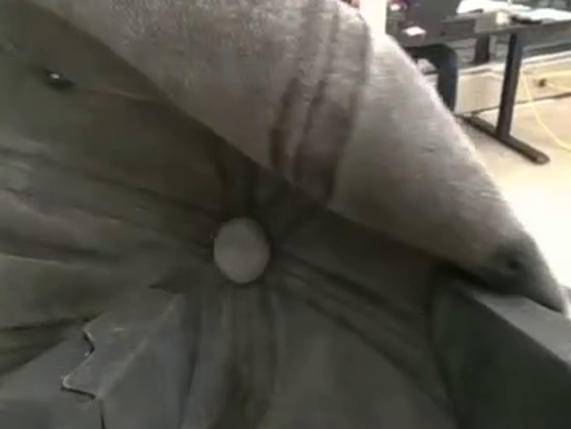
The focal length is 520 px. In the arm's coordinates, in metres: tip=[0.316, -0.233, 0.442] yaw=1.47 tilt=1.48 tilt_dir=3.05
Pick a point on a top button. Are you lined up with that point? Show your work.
Top button: at (240, 247)
Going straight down, the gripper lands at: (324, 282)
Error right in the picture ≈ -0.017 m
Error up in the picture ≈ 0.000 m
Picture right, in the arm's axes = (cos(yaw), sin(yaw)) = (cos(1.47), sin(1.47)) = (0.101, 0.995)
Picture up, in the arm's axes = (-sin(yaw), cos(yaw)) = (-0.995, 0.101)
Move = error right · picture right + error up · picture up = -0.017 · (0.101, 0.995) + 0.000 · (-0.995, 0.101) = (-0.002, -0.017) m
Target = tip + move = (0.316, -0.233) + (-0.002, -0.017) = (0.314, -0.250) m
Distance to move = √((-0.002)² + (-0.017)²) = 0.017 m
Lined up (within 0.02 m)? 0.017 < 0.02, so yes
